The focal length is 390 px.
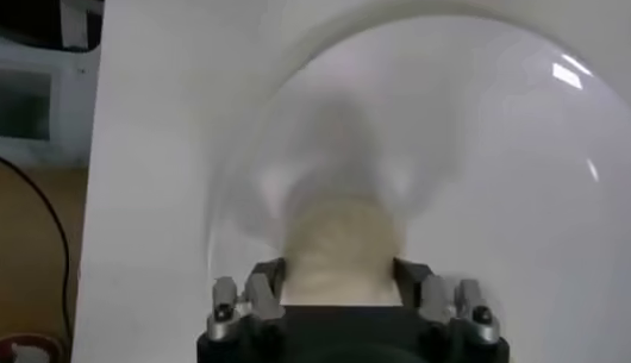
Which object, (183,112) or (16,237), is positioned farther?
(16,237)

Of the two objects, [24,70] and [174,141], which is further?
[24,70]

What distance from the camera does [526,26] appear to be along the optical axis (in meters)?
0.281

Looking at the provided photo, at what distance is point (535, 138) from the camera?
27.2cm

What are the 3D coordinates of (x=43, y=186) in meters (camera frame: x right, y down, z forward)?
(-0.553, 0.010, 0.794)

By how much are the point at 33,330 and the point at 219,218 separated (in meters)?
0.898

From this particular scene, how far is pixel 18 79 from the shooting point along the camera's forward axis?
70.3 cm

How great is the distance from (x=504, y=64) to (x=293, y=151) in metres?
0.153

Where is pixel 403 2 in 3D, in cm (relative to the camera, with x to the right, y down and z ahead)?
(6.2, -12.6, 27.1)

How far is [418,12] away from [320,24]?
71 mm

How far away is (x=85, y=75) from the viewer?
71.8 cm

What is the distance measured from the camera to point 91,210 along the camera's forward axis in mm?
247

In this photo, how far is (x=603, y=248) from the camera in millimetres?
280

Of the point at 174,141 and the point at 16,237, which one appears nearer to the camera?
the point at 174,141

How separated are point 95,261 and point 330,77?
187mm

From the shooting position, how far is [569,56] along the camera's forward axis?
0.284 m

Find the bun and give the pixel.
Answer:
[338,242]

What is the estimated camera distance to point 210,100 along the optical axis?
10.06 inches
